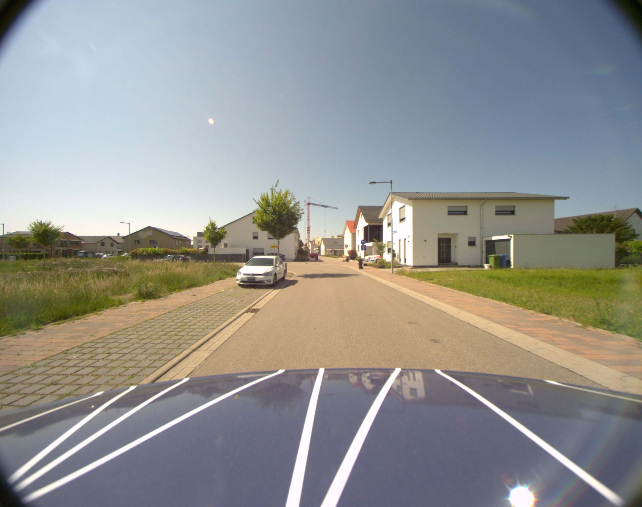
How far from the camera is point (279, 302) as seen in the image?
8.02 meters

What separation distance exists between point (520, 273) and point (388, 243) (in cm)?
1291

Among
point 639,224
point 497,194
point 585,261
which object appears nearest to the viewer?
point 585,261

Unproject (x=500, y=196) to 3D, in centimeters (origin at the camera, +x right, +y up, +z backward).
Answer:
(1571, 526, -1990)

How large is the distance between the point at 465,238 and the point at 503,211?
391 cm

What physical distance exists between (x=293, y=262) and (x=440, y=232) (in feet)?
71.9

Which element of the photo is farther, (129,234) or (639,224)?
(129,234)

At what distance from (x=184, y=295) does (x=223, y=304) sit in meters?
2.58

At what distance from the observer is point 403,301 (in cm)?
754

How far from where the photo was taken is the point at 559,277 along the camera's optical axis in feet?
44.5

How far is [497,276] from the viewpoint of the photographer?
13075 mm

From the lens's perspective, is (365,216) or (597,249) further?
(365,216)

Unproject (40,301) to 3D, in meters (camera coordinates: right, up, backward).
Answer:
(-7.30, -1.17, -5.83)

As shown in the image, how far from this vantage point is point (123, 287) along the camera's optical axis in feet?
28.8

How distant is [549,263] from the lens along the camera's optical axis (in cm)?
1573

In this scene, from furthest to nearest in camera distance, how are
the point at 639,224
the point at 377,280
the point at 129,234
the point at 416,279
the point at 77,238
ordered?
the point at 77,238 > the point at 129,234 > the point at 639,224 > the point at 377,280 > the point at 416,279

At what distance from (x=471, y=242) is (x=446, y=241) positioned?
1.80 m

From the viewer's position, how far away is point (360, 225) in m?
42.3

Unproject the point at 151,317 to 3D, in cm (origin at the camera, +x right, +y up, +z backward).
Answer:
(-452, -161, -596)

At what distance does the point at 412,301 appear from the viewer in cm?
750

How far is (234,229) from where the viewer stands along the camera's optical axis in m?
40.0

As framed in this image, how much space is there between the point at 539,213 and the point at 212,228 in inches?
1267

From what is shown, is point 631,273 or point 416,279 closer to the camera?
point 416,279
